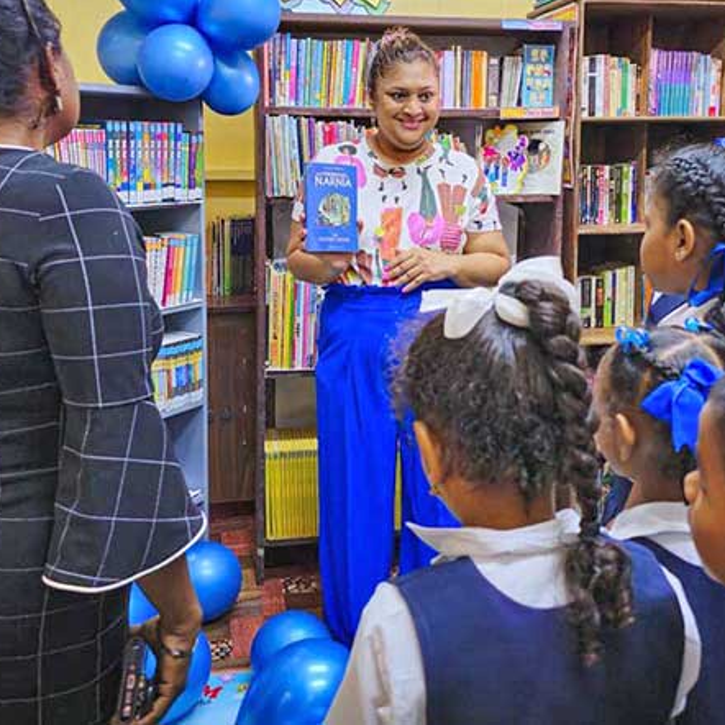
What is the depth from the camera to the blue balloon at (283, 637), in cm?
242.2
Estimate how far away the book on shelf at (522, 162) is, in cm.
332.6
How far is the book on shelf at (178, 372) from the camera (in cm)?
295.9
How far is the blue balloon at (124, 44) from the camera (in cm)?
276.8
